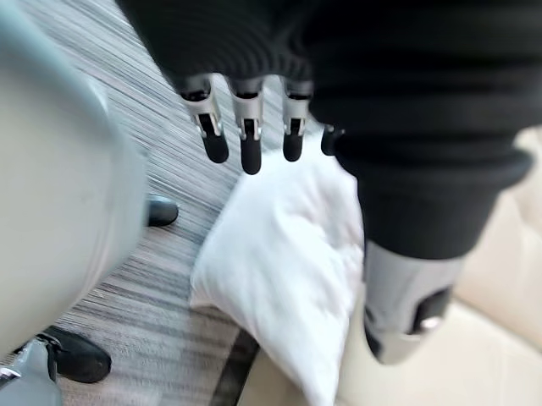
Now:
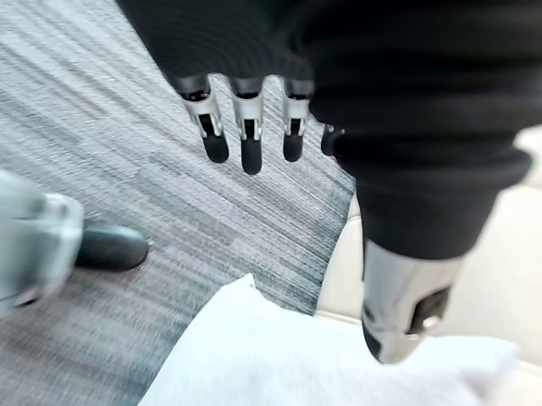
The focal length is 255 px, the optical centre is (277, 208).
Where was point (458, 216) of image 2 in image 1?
on the gripper
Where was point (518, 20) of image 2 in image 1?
on the gripper
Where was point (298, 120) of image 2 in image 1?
on the gripper
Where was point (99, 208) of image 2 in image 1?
hidden
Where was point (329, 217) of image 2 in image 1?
hidden
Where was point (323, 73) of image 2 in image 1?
on the gripper
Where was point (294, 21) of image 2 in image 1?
on the gripper
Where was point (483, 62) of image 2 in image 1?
on the gripper
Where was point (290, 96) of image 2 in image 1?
on the gripper
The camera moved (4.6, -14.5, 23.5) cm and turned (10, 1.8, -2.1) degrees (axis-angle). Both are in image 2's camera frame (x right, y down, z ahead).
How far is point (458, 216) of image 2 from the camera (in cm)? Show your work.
Match in image 1: it moves with the camera, so can't triangulate
Depth ≈ 5.6 cm
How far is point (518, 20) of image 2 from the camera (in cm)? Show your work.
Match in image 1: it moves with the camera, so can't triangulate
Depth ≈ 3.8 cm
